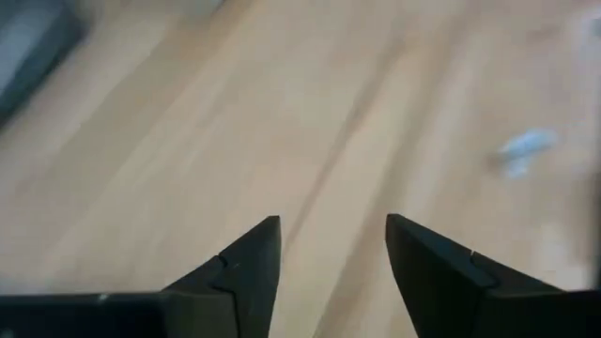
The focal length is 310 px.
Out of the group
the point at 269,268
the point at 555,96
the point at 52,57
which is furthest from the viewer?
the point at 555,96

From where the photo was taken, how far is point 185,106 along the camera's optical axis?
0.820ft

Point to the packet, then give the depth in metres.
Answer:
[521,148], 0.272 metres

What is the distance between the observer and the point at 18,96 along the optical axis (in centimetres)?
23.3

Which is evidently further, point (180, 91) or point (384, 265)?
point (180, 91)

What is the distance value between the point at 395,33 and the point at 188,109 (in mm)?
214

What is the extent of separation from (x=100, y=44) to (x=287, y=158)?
191 millimetres

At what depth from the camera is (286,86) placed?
0.268m

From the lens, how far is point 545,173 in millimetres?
268

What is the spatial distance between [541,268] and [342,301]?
6.45 inches

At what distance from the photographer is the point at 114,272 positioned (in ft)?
0.667

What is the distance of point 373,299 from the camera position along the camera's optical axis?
8.53 inches

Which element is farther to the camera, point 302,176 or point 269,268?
point 302,176

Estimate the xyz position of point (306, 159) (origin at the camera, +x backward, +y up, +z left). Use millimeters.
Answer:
(-247, 10, -3)

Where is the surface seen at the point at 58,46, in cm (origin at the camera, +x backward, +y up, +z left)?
(-24.7, 10.3, 20.1)

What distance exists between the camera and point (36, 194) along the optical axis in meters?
0.214

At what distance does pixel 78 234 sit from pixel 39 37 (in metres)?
0.154

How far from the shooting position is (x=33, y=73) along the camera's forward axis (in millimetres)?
237
